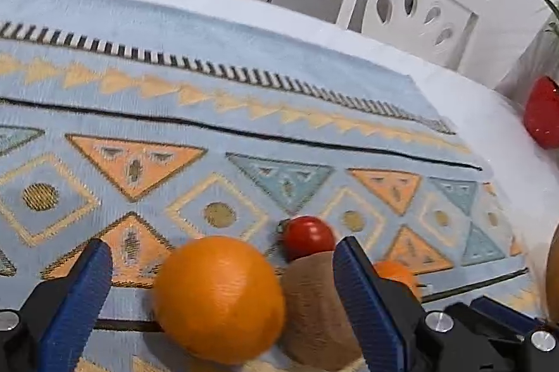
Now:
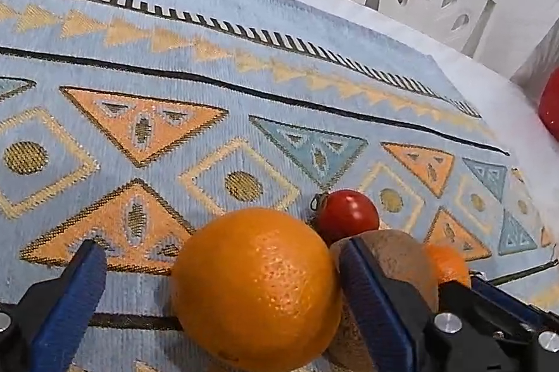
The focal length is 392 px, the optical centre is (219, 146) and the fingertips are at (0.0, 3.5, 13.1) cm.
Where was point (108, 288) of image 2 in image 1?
[109, 299]
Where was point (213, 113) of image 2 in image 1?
[194, 153]
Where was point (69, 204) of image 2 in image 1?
[77, 234]
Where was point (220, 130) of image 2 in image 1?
[200, 167]
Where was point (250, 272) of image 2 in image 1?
[210, 288]
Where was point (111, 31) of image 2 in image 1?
[106, 81]
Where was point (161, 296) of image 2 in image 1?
[149, 305]
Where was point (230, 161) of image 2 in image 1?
[209, 194]
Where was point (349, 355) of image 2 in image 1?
[307, 353]
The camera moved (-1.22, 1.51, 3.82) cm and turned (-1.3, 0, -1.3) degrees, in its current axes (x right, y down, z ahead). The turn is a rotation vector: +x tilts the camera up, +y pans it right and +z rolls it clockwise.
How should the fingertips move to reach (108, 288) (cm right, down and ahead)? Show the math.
In image 1: (109, 299)
Lens distortion: too large to triangulate
Depth by eye ≈ 13.2 cm
Right of the camera ≈ -4.1 cm
Down from the camera ≈ 5.2 cm
Offset = (right, down, depth) - fingertips = (-4.1, 5.2, 13.2) - (0.0, 3.5, 13.1) = (-4.1, 1.7, 0.1) cm
Is that point where the fingertips would close? maybe
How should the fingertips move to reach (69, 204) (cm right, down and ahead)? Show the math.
In image 1: (77, 234)
Lens distortion: too large to triangulate
Depth by eye ≈ 14.7 cm
Right of the camera ≈ -6.0 cm
Down from the camera ≈ 2.3 cm
Offset = (right, down, depth) - fingertips = (-6.0, 2.3, 14.7) - (0.0, 3.5, 13.1) = (-6.0, -1.2, 1.6) cm
Is that point where the fingertips would close? no
